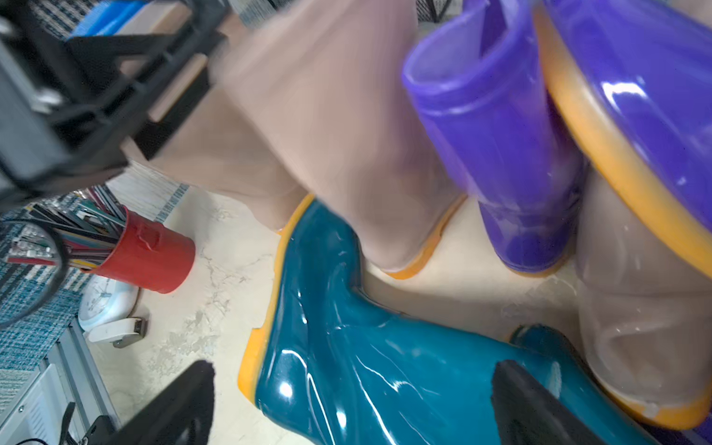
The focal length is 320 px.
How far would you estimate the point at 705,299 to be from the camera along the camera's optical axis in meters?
0.152

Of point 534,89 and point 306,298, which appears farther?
point 306,298

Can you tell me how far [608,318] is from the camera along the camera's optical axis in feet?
0.573

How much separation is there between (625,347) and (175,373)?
1.609 ft

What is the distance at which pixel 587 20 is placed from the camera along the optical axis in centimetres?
11.3

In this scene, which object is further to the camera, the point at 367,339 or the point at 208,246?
the point at 208,246

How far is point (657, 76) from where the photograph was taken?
10.4cm

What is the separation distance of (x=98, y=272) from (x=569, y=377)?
0.527m

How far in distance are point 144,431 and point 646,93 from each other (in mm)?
169

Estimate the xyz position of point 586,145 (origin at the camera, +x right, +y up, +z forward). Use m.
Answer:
(0.088, 0.028, 0.120)

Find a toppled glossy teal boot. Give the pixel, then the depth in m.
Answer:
(395,401), 0.263 m

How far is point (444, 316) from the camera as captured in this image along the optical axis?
1.081 ft

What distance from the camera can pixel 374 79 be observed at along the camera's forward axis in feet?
0.598

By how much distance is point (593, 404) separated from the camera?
19.8cm

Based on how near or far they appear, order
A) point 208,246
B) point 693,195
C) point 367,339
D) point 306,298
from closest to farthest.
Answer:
1. point 693,195
2. point 367,339
3. point 306,298
4. point 208,246

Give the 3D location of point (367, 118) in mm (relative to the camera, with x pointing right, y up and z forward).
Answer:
(7, 60, 193)

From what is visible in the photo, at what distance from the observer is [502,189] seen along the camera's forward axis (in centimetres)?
16.3

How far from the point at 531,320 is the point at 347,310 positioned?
17.2cm
